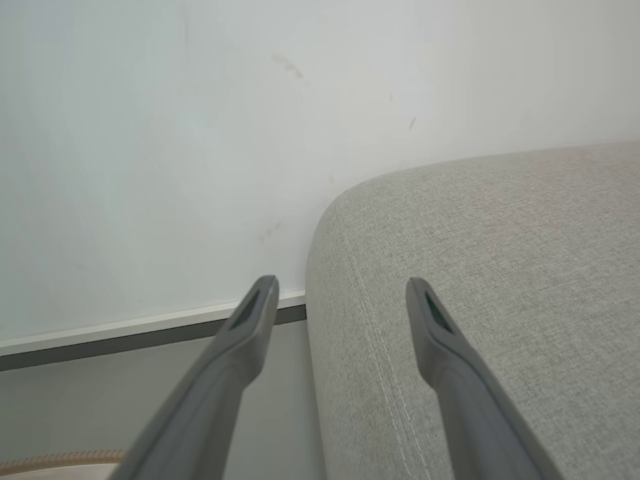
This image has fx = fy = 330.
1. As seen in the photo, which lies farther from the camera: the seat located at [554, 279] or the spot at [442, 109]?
I'd go with the spot at [442, 109].
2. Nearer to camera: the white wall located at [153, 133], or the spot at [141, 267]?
The white wall located at [153, 133] sits closer.
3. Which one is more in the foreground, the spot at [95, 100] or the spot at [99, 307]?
The closer one is the spot at [95, 100].
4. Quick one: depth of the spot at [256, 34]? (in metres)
0.387m.
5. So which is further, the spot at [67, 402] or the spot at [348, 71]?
It would be the spot at [67, 402].
